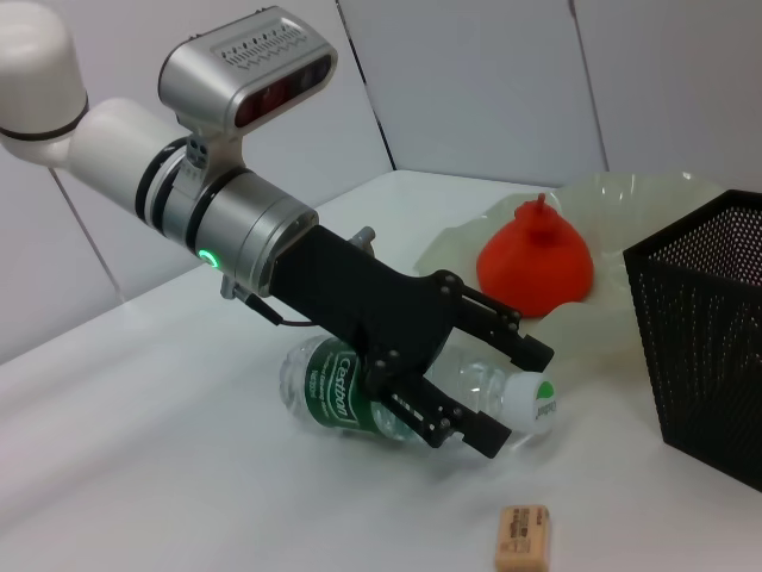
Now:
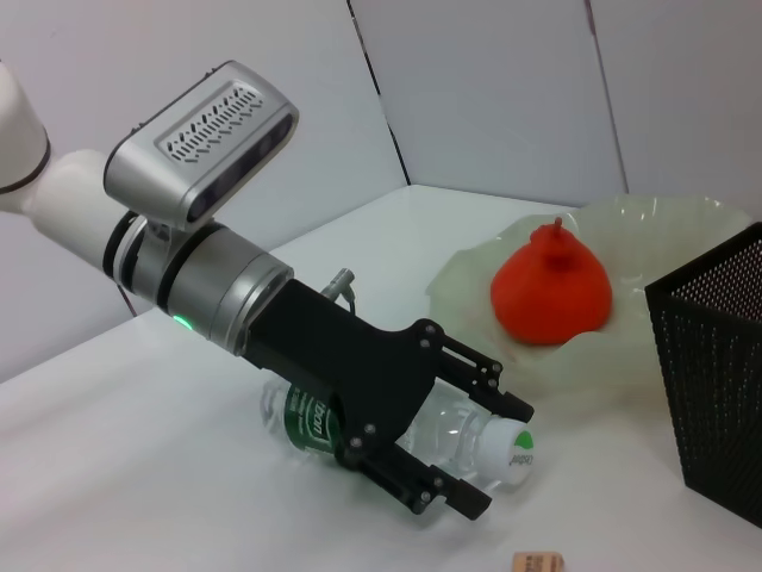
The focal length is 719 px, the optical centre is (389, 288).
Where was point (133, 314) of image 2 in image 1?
[122, 300]
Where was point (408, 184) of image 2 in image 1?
[394, 169]
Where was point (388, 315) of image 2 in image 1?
hidden
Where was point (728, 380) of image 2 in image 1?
[702, 336]
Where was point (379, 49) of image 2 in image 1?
[363, 35]
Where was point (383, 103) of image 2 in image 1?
[369, 91]
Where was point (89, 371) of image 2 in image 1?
[82, 354]
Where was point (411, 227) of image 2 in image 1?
[397, 210]
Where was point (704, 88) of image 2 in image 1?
[680, 68]
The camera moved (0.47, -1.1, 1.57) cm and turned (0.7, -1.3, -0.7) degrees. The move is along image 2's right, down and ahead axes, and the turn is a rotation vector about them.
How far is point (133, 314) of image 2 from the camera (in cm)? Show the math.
In image 1: (122, 300)
Lens distortion: small
With the camera's turn undone = (122, 300) rotated by (-0.7, 1.3, 0.7) degrees = (140, 306)
Parallax in y = 306 - 314 = -8 px, too small to triangulate
Estimated depth ≈ 89.5 cm
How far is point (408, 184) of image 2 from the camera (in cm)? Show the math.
In image 1: (394, 169)
Lens distortion: small
With the camera's turn undone = (394, 169) rotated by (-0.7, 1.3, 0.7) degrees = (412, 178)
Parallax in y = 178 - 184 = -6 px, too small to triangulate
Estimated depth ≈ 102.1 cm
